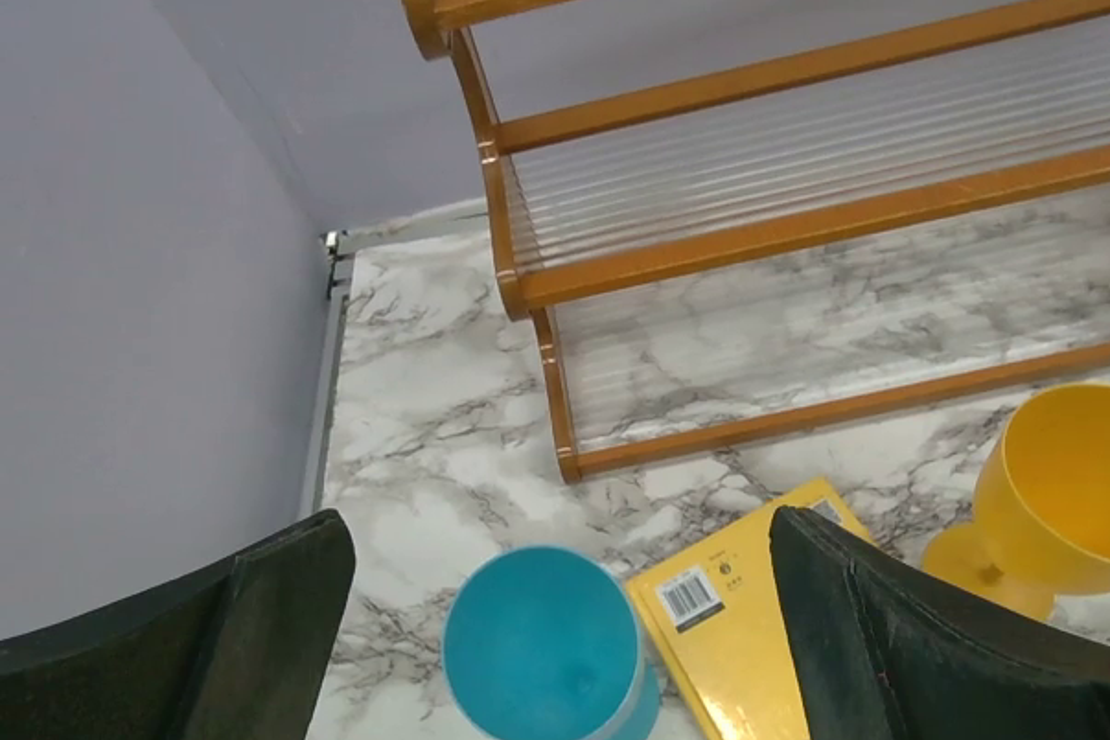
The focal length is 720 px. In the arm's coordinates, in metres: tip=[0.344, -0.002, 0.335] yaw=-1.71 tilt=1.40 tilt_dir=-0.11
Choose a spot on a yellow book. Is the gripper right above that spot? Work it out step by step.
Yellow book: at (705, 604)
Where the gripper would land: (638, 684)
Offset right in the image ~ 0.031 m
Offset up in the image ~ 0.072 m
Image right, in the arm's axes = (cos(yaw), sin(yaw)) = (cos(-1.71), sin(-1.71)) = (-0.139, -0.990)
Image up, in the arm's axes = (-sin(yaw), cos(yaw)) = (0.990, -0.139)
Move = offset right * image right + offset up * image up = 0.031 * (-0.139, -0.990) + 0.072 * (0.990, -0.139) = (0.067, -0.041) m
Target = tip + move = (0.344, -0.002) + (0.067, -0.041) = (0.411, -0.043) m
Distance to move = sqrt(0.067**2 + (-0.041)**2) = 0.079 m
Lined up (within 0.02 m)? 0.079 >= 0.02, so no
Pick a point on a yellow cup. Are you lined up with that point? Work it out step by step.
Yellow cup: at (1077, 481)
Where the gripper would land: (638, 684)
Offset right in the image ~ 0.215 m
Offset up in the image ~ 0.095 m
Image right, in the arm's axes = (cos(yaw), sin(yaw)) = (cos(-1.71), sin(-1.71)) = (-0.139, -0.990)
Image up, in the arm's axes = (-sin(yaw), cos(yaw)) = (0.990, -0.139)
Move = offset right * image right + offset up * image up = 0.215 * (-0.139, -0.990) + 0.095 * (0.990, -0.139) = (0.064, -0.226) m
Target = tip + move = (0.344, -0.002) + (0.064, -0.226) = (0.408, -0.228) m
Distance to move = sqrt(0.064**2 + (-0.226)**2) = 0.235 m
Lined up (within 0.02 m)? 0.235 >= 0.02, so no
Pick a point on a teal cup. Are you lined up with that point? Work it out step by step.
Teal cup: at (545, 669)
Where the gripper would land: (638, 684)
Offset right in the image ~ -0.055 m
Offset up in the image ~ 0.025 m
Image right, in the arm's axes = (cos(yaw), sin(yaw)) = (cos(-1.71), sin(-1.71)) = (-0.139, -0.990)
Image up, in the arm's axes = (-sin(yaw), cos(yaw)) = (0.990, -0.139)
Move = offset right * image right + offset up * image up = -0.055 * (-0.139, -0.990) + 0.025 * (0.990, -0.139) = (0.032, 0.051) m
Target = tip + move = (0.344, -0.002) + (0.032, 0.051) = (0.376, 0.049) m
Distance to move = sqrt(0.032**2 + 0.051**2) = 0.060 m
Lined up (within 0.02 m)? 0.060 >= 0.02, so no
